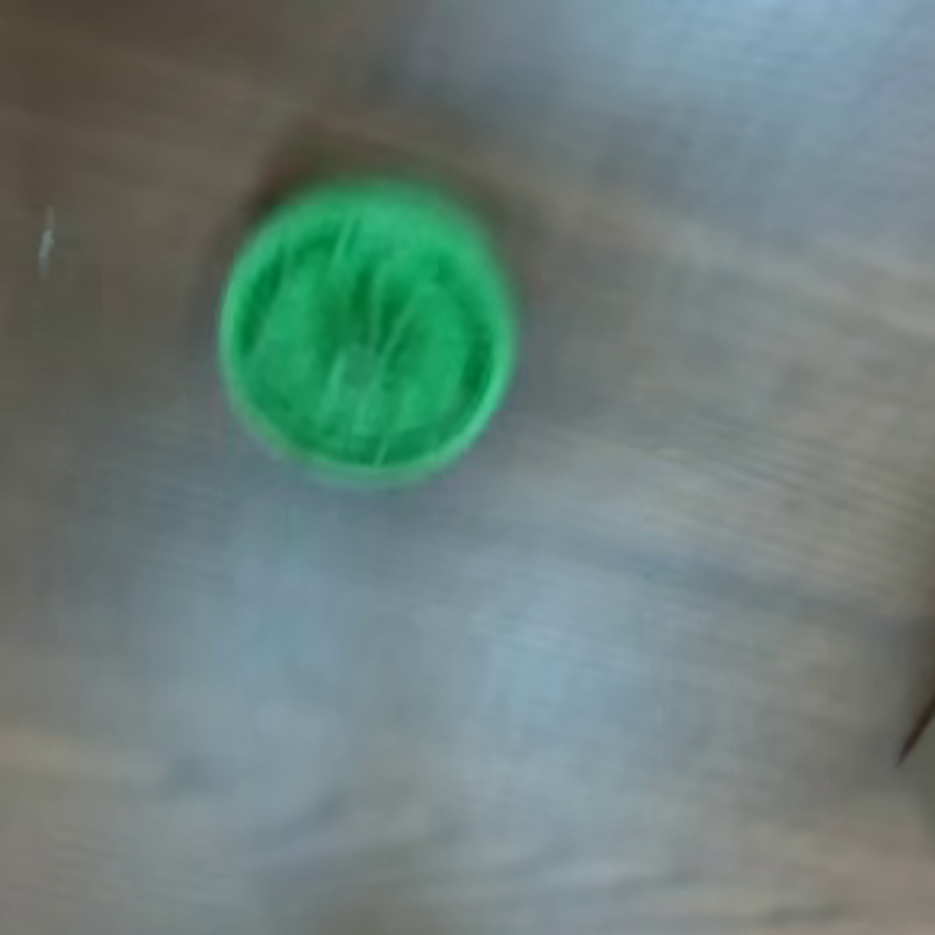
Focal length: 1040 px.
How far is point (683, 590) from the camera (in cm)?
22.9
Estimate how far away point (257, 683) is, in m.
0.247
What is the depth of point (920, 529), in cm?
21.9
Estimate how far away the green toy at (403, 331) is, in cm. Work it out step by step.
Actual span ≈ 5.0 cm
Edges: (222, 331), (513, 331)
Span in the image = 513 − 222 = 291 px
Depth = focal length × actual span / span in the image = 1040 × 5.0 / 291 = 17.9 cm
